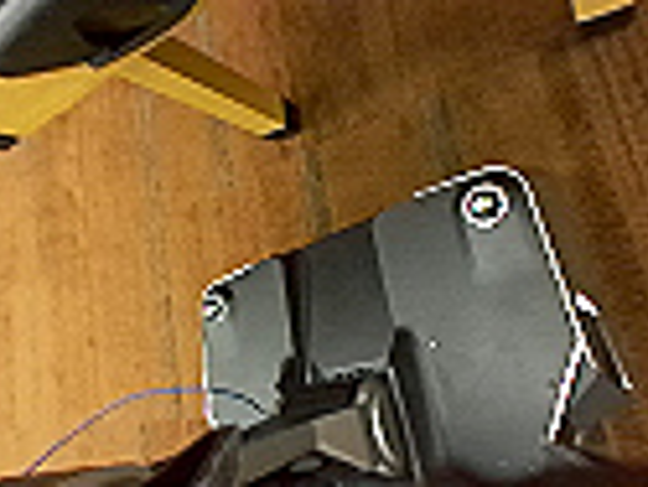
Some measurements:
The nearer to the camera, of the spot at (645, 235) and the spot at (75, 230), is the spot at (645, 235).
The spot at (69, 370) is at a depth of 6 ft.
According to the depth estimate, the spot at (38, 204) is 7 ft from the camera.
